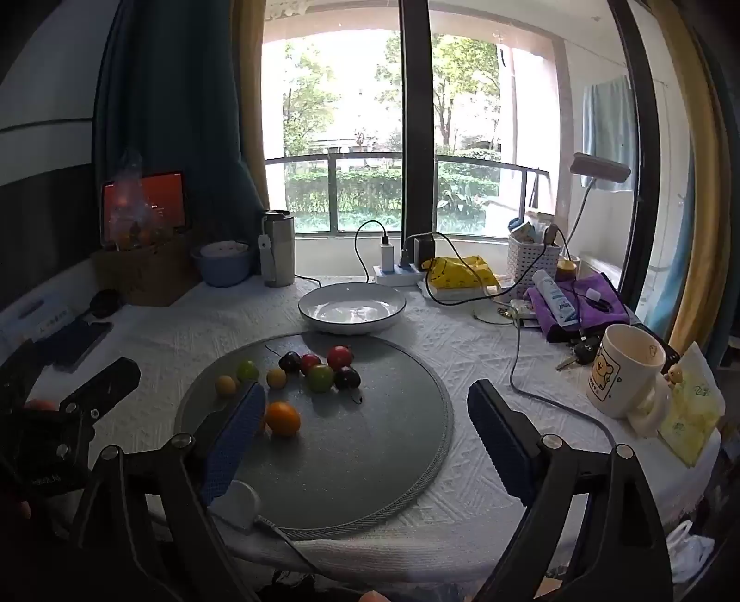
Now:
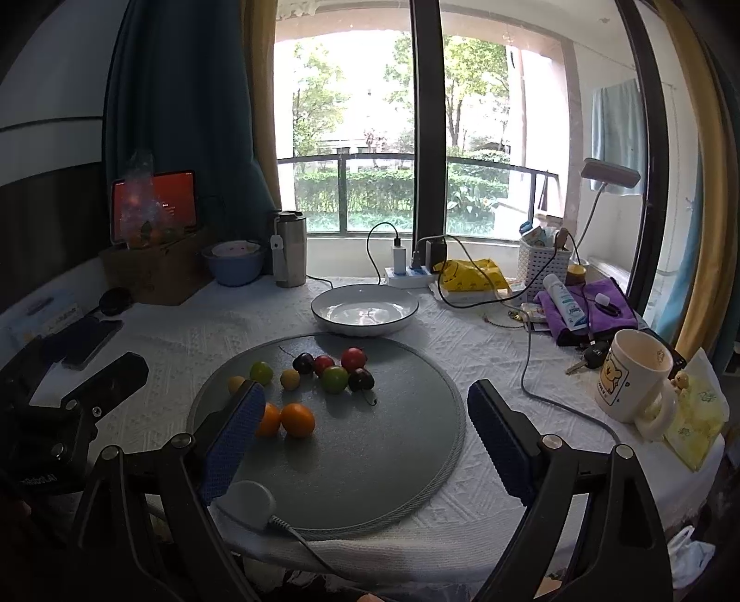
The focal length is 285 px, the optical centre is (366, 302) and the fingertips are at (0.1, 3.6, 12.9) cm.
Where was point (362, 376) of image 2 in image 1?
[348, 374]
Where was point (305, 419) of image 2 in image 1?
[290, 417]
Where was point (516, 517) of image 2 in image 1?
[508, 516]
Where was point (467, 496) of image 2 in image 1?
[455, 494]
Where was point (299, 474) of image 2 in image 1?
[285, 473]
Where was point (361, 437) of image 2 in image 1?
[347, 435]
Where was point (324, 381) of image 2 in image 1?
[310, 380]
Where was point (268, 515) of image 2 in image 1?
[253, 514]
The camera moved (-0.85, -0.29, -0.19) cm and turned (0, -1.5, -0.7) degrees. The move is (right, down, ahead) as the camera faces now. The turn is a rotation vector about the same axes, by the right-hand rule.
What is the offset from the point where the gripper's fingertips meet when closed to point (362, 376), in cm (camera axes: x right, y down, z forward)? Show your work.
Same point in image 1: (348, 374)
Lens distortion: small
Corrected for the turn = (348, 374) rotated by (0, 1.5, 0.7) degrees = (355, 374)
Parallax in x = 355 - 362 = -7 px, too small to triangulate
Depth ~ 31.3 cm
Right of the camera ~ -0.5 cm
Down from the camera ~ 8.3 cm
Offset = (right, down, depth) - fingertips = (-0.5, 8.3, 31.3) - (0.1, 3.6, 12.9) = (-0.6, 4.7, 18.4) cm
Between the fingers? no
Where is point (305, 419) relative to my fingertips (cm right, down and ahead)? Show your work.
Same point in image 1: (290, 417)
Lens distortion: small
Corrected for the turn = (290, 417) rotated by (0, 1.5, 0.7) degrees = (297, 415)
Parallax in x = 297 - 305 = -8 px, too small to triangulate
Depth ~ 24.9 cm
Right of the camera ~ -5.7 cm
Down from the camera ~ 11.0 cm
Offset = (right, down, depth) - fingertips = (-5.7, 11.0, 24.9) - (0.1, 3.6, 12.9) = (-5.8, 7.4, 12.0) cm
Between the fingers? no
